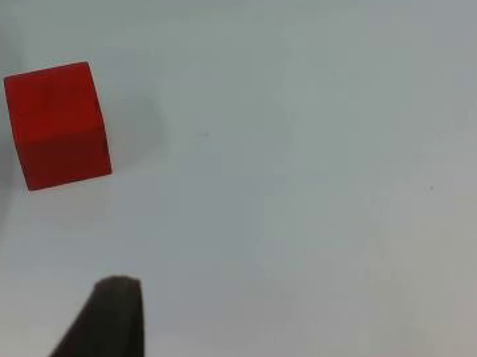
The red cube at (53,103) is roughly 4.7 centimeters across.
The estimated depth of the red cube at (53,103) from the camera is 44.2 centimeters.
